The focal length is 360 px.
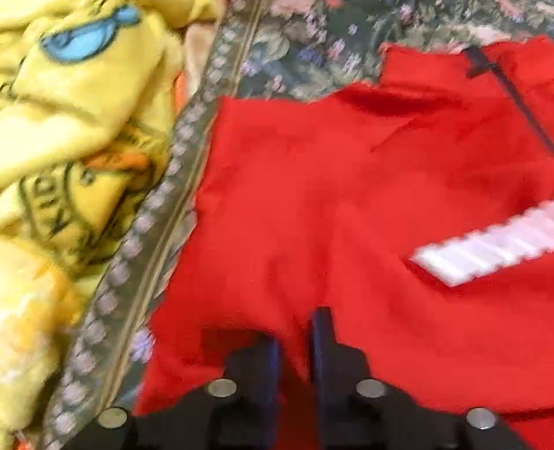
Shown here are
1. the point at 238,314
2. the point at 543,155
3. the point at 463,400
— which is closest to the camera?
the point at 463,400

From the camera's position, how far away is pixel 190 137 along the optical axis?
0.261 m

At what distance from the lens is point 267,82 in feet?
1.045

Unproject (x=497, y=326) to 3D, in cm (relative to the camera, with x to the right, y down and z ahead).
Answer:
(10.3, 4.8, 13.9)

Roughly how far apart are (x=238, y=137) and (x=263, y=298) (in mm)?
137

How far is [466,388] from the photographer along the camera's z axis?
4.79 inches

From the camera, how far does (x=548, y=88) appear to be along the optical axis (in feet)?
0.792

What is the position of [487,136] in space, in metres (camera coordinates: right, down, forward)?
(0.162, -0.070, 0.236)

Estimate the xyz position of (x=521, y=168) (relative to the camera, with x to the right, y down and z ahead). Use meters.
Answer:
(0.163, -0.039, 0.196)

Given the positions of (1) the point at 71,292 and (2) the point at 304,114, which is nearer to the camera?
(1) the point at 71,292

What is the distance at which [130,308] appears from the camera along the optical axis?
0.183m

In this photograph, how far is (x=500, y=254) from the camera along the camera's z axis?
159mm

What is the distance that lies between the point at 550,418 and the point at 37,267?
10.01 inches

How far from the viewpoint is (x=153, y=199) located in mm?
220

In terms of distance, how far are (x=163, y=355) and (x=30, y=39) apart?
24.8cm

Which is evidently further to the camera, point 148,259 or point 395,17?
point 395,17

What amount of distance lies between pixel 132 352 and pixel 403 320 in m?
0.140

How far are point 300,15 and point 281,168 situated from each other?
196 mm

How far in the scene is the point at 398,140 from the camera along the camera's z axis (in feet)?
0.876

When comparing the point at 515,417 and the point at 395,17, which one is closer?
the point at 515,417

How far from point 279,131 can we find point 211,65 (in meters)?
0.109

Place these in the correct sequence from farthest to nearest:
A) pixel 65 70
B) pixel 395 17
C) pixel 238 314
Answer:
pixel 395 17
pixel 65 70
pixel 238 314

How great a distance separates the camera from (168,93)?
0.852ft
